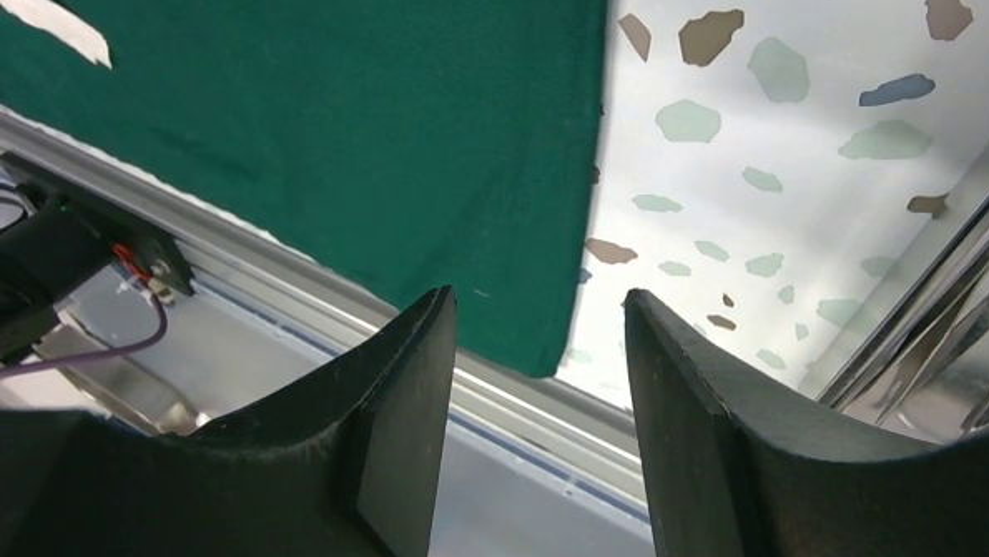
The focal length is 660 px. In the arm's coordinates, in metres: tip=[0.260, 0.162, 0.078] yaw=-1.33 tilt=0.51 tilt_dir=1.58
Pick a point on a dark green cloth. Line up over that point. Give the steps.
Dark green cloth: at (349, 9)
Where the gripper would land: (657, 136)
Error right in the image ~ -0.111 m
Error up in the image ~ 0.017 m
Image right, in the arm's axes = (cos(yaw), sin(yaw)) = (cos(-1.33), sin(-1.33)) = (0.238, -0.971)
Image up, in the arm's axes = (-sin(yaw), cos(yaw)) = (0.971, 0.238)
Move = error right * image right + error up * image up = -0.111 * (0.238, -0.971) + 0.017 * (0.971, 0.238) = (-0.010, 0.112) m
Goal = tip + move = (0.260, 0.162) + (-0.010, 0.112) = (0.250, 0.274) m
Length of the move = sqrt((-0.010)**2 + 0.112**2) = 0.112 m
Lined up before moving (within 0.02 m)? 0.112 >= 0.02, so no
